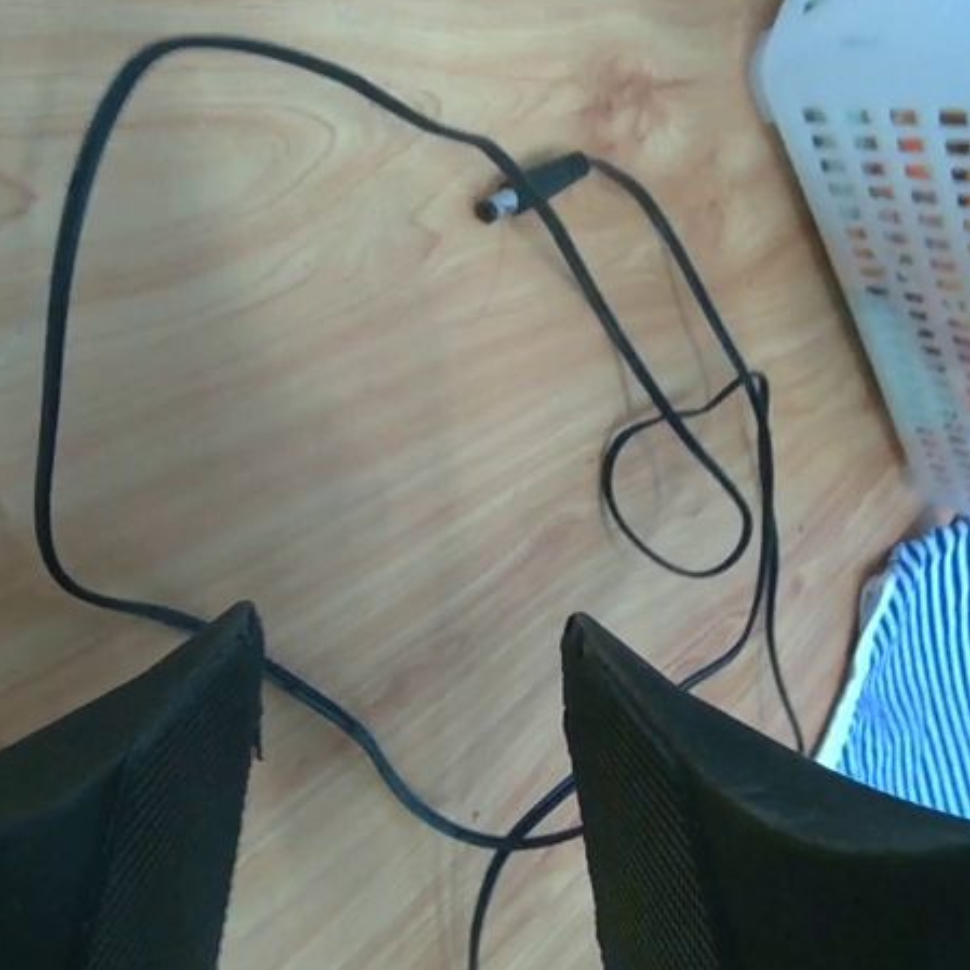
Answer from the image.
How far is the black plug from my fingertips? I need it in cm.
Approximately 12.5 centimetres
